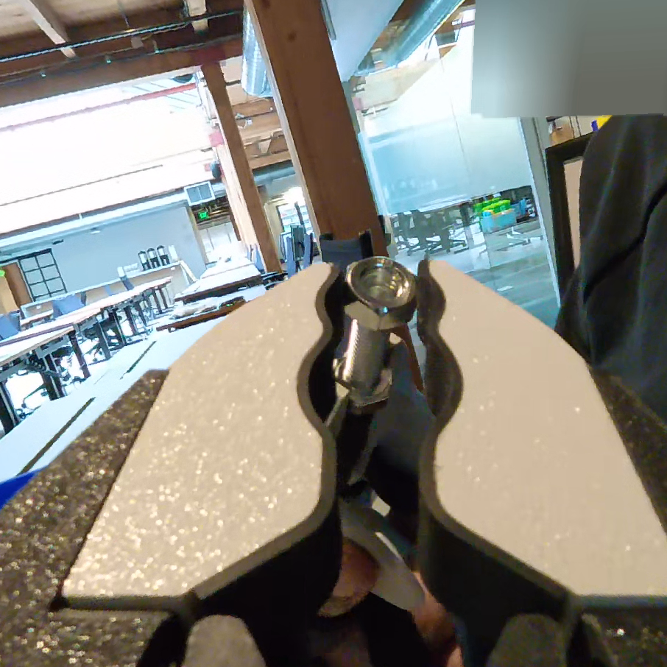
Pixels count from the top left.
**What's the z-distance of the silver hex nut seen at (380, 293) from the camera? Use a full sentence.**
The depth of the silver hex nut seen at (380, 293) is 13.7cm.

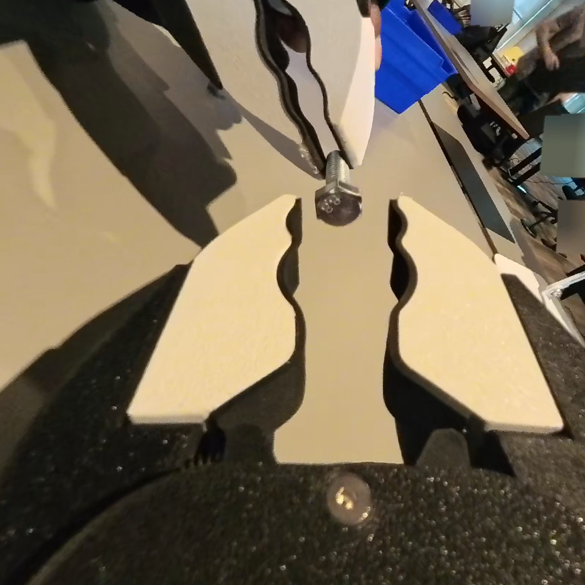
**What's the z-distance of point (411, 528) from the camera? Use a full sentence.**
The depth of point (411, 528) is 5.0cm.

